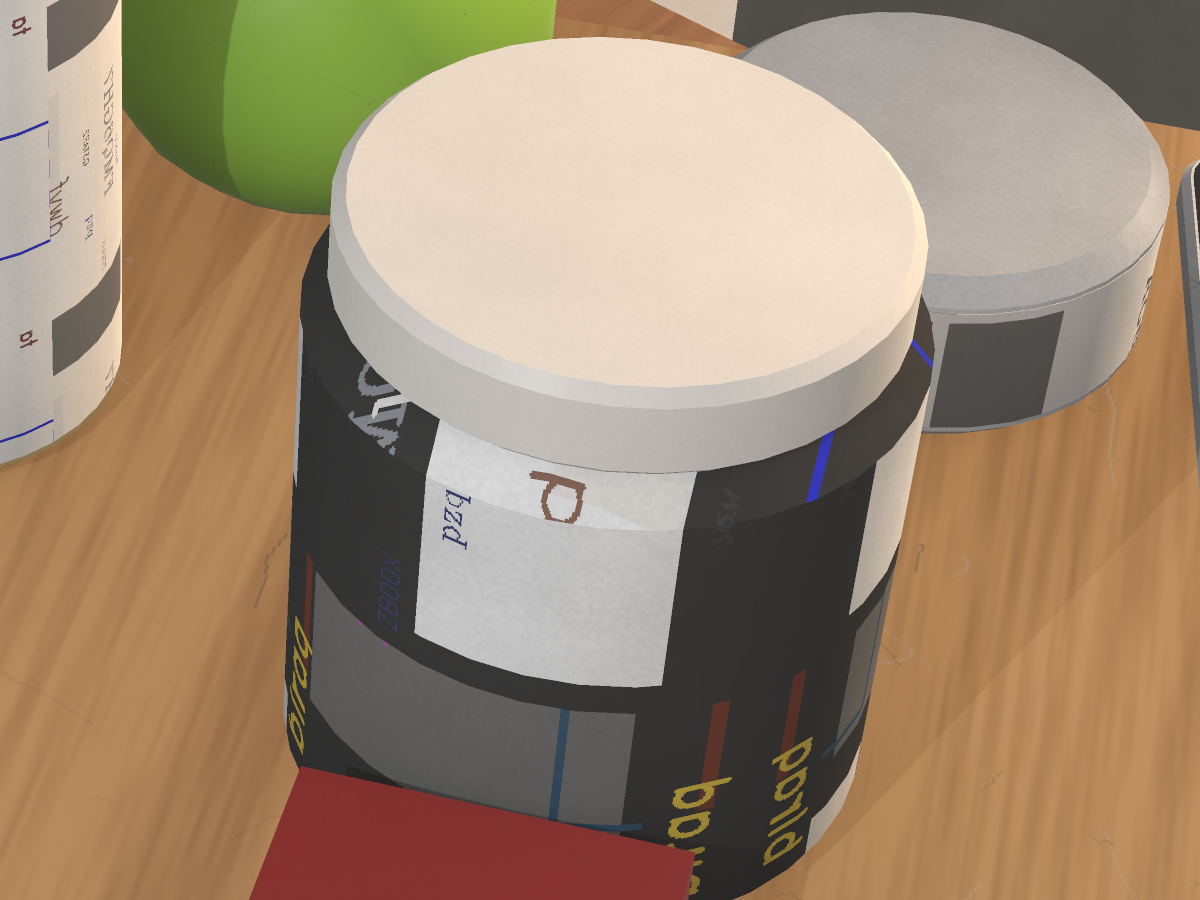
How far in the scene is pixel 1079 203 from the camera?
620 mm

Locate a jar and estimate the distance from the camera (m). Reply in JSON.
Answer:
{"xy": [606, 448], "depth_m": 0.469}

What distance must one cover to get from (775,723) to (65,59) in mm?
150

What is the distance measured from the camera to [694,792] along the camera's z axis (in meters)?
0.510

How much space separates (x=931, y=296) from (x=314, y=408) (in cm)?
14.2

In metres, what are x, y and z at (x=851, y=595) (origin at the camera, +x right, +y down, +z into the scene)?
(0.035, 0.020, 0.504)

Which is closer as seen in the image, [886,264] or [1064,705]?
[886,264]

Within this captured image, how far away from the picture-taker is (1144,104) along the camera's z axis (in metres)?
1.668

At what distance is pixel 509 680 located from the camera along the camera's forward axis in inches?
19.46

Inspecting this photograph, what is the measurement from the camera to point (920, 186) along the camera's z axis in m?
0.619

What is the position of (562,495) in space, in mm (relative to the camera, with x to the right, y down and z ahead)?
(-5, 6, 474)

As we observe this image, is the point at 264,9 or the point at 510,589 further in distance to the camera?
the point at 264,9

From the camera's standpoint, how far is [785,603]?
1.615 ft

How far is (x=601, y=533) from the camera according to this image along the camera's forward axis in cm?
47.4

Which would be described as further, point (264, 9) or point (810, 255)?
point (264, 9)

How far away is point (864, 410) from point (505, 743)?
0.069 meters

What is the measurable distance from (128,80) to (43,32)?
0.082 m

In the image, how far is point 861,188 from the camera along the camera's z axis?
19.72 inches
